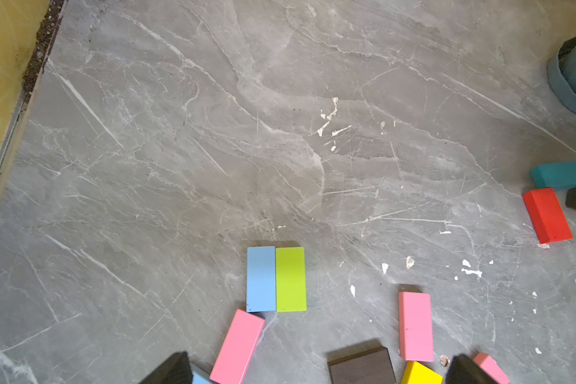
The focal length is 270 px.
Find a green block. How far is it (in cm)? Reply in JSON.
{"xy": [289, 256], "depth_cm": 27.6}
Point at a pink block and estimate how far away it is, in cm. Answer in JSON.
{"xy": [231, 365], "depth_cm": 24.3}
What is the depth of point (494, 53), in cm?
40.2
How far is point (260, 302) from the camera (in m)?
0.26
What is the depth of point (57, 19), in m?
0.37
